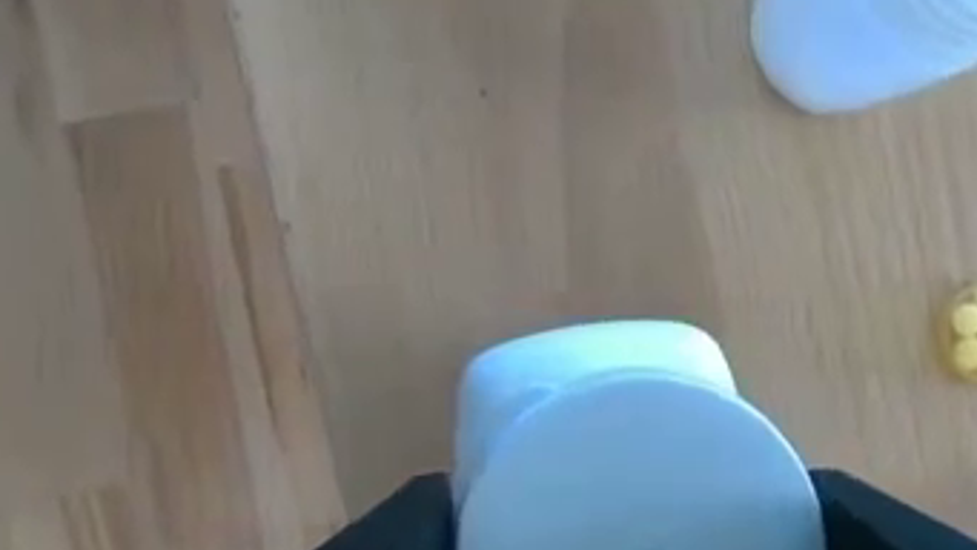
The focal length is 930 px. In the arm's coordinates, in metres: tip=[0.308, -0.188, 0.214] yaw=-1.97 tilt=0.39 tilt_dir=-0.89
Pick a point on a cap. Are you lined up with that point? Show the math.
Cap: pixel (637, 451)
Going straight down, the gripper lands at: (645, 511)
Gap right in the image ≈ -0.005 m
Gap up in the image ≈ 0.010 m
Image right, in the arm's axes = (cos(yaw), sin(yaw)) = (cos(-1.97), sin(-1.97)) = (-0.389, -0.921)
Image up, in the arm's axes = (-sin(yaw), cos(yaw)) = (0.921, -0.389)
Move = gap right × image right + gap up × image up = -0.005 × (-0.389, -0.921) + 0.010 × (0.921, -0.389) = (0.011, 0.001) m
New position = tip + move = (0.308, -0.188) + (0.011, 0.001) = (0.319, -0.187) m
Length of the move = √(0.011² + 0.001²) = 0.011 m
Lined up (within 0.02 m)? 0.011 < 0.02, so yes
